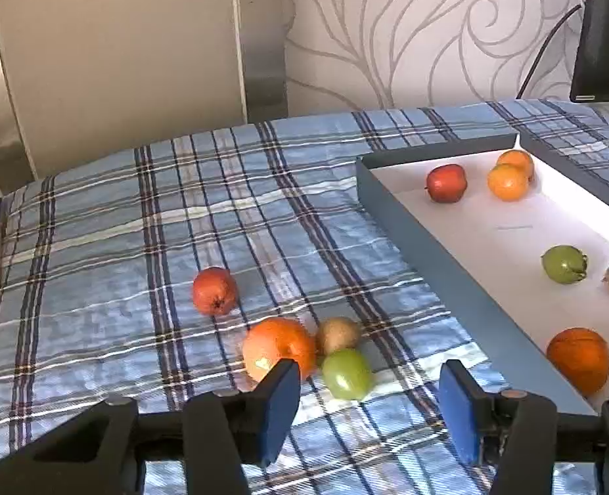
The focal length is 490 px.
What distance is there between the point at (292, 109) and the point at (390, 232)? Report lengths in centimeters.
My estimate is 36.3 centimeters.

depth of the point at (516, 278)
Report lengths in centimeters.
Looks like 31.9 centimeters.

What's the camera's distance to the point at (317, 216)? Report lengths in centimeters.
Roughly 40.1 centimeters from the viewpoint.

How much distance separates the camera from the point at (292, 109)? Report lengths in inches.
26.2 inches or so.

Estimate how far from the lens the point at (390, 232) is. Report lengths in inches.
Close to 14.3 inches.

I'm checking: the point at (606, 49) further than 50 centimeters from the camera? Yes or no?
Yes.

